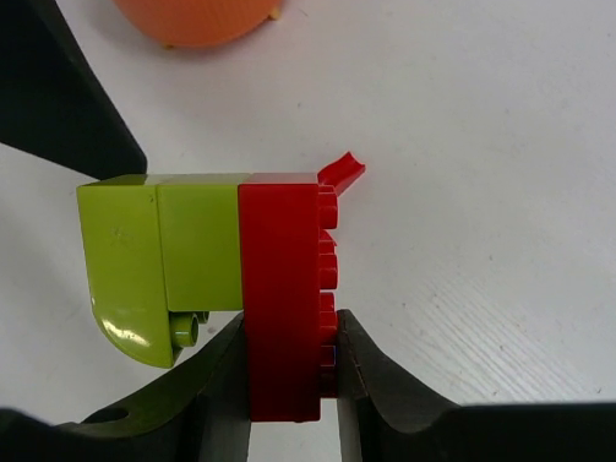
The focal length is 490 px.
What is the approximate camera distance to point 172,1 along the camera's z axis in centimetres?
32.1

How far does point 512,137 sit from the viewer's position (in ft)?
1.09

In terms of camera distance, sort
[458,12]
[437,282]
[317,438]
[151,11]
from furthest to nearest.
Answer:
[458,12]
[151,11]
[437,282]
[317,438]

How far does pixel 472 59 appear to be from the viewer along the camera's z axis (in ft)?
1.17

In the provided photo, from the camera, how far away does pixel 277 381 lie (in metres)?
0.13

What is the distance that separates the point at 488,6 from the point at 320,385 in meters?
0.34

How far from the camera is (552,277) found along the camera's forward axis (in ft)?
0.98

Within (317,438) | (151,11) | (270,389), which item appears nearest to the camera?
(270,389)

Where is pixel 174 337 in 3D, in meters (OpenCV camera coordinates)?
(-0.035, 0.028, 0.124)

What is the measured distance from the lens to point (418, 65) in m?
0.36

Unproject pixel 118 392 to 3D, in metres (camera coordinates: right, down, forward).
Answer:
(-0.125, 0.106, 0.312)

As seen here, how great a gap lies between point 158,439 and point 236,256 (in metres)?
0.07

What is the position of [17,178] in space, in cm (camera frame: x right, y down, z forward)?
(-22.2, -4.0, 37.2)

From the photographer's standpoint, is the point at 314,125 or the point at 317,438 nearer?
the point at 317,438

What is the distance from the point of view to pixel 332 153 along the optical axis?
345mm

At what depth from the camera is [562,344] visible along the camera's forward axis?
287 mm

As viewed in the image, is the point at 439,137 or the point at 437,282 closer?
the point at 437,282

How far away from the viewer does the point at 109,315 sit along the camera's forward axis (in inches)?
4.79

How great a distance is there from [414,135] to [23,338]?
1.006ft

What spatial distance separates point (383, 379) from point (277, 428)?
22.7 centimetres

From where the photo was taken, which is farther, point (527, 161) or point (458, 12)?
point (458, 12)

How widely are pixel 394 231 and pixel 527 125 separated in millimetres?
118

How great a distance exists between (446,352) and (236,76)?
251 millimetres
